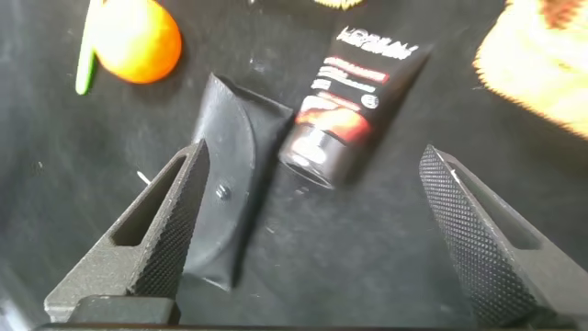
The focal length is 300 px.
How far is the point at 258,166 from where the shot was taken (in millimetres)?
237

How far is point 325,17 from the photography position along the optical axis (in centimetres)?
24.8

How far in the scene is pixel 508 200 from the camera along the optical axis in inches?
7.77

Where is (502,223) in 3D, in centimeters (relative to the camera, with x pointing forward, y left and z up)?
(9.4, -6.7, -1.8)

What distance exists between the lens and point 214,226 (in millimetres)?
233

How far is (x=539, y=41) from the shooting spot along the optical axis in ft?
0.47

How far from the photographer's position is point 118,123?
1.023ft

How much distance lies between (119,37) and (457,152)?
0.936 feet

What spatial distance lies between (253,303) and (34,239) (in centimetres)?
28.1

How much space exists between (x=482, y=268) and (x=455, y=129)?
14.7 centimetres

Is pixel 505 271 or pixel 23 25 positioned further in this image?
pixel 23 25

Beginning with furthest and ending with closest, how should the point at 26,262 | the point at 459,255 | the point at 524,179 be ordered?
1. the point at 26,262
2. the point at 524,179
3. the point at 459,255

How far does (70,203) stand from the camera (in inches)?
12.80

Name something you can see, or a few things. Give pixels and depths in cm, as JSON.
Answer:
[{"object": "case", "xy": [230, 184], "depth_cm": 23.2}, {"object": "tube", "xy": [354, 101], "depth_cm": 20.2}]

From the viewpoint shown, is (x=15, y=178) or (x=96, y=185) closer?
(x=96, y=185)

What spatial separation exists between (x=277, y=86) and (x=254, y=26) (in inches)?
2.47

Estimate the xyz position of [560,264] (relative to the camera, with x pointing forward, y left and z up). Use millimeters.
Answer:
(79, -72, -26)

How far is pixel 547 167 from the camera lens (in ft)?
0.63
